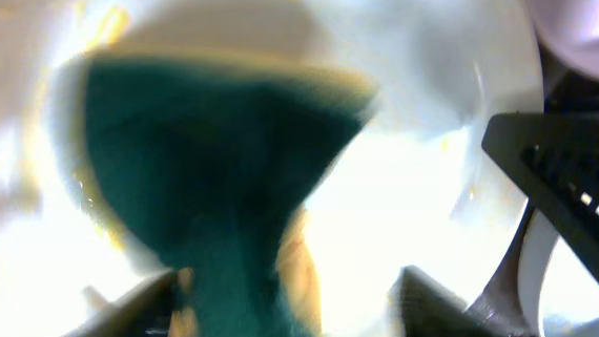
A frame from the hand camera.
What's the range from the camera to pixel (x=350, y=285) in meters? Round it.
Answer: About 0.15 meters
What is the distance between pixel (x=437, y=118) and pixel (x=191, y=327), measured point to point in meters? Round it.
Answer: About 0.12 meters
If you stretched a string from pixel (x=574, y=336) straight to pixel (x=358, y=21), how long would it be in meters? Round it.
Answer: About 0.24 meters
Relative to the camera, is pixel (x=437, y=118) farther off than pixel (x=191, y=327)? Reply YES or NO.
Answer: YES
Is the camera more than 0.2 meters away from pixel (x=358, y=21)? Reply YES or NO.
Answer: NO
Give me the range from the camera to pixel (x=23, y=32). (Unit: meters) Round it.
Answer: About 0.08 meters
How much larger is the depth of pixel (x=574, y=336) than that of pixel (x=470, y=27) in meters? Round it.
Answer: About 0.09 meters
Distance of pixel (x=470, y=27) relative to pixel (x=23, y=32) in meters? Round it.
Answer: About 0.14 meters
